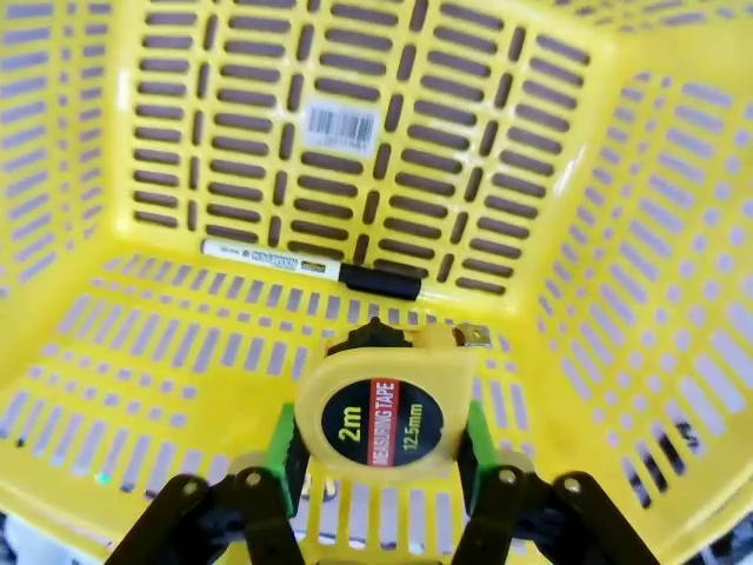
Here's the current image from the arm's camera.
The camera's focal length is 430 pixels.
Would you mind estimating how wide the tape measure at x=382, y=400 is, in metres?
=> 0.049
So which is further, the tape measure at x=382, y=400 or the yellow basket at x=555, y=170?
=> yellow basket
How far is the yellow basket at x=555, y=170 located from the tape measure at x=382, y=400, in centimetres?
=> 18.1
